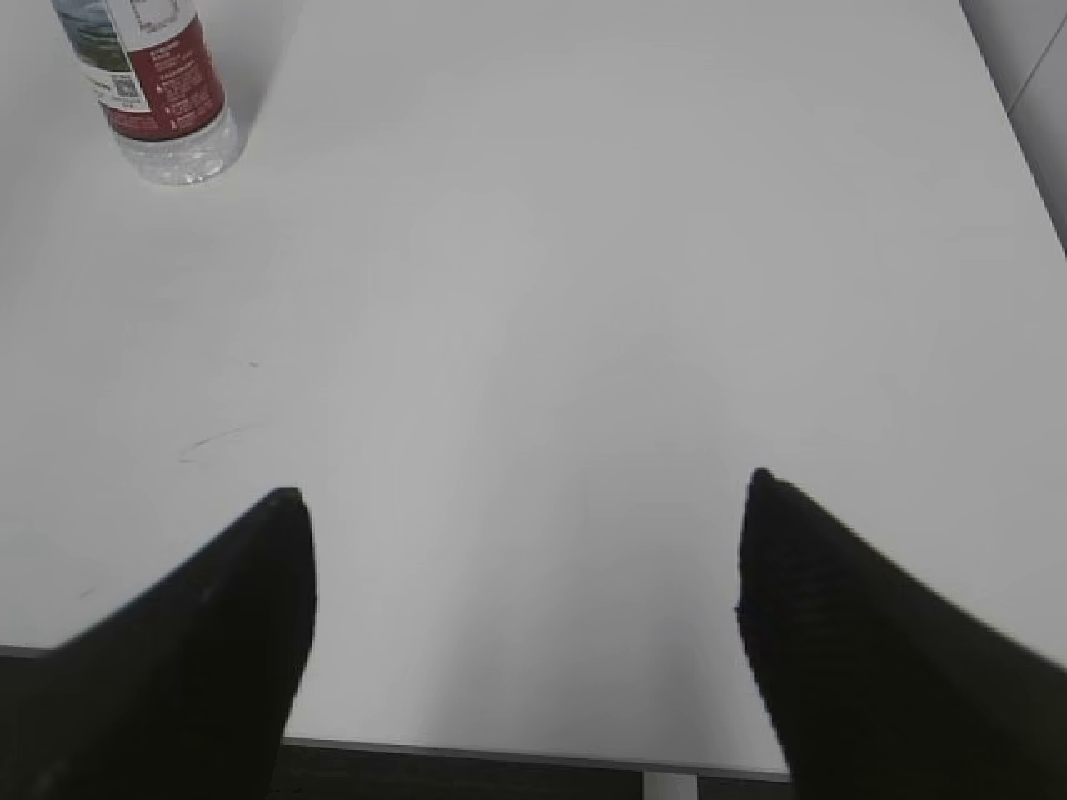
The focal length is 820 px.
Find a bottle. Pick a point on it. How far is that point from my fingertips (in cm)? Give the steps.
Where the fingertips would meet: pixel (529, 541), depth ≈ 12.1 cm
Bottle: pixel (159, 84), depth ≈ 41.2 cm
Ahead = object depth − fingertip depth = 41.2 − 12.1 = 29.1 cm
Right of the fingertips ≈ -18.8 cm
Down from the fingertips ≈ -16.8 cm
Distance = √(ahead² + right² + down²) = √(29.1² + (-18.8)² + (-16.8)²) = 38.5 cm
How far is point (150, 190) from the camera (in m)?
0.467
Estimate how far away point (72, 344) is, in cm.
40.7
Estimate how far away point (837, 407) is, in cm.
40.6
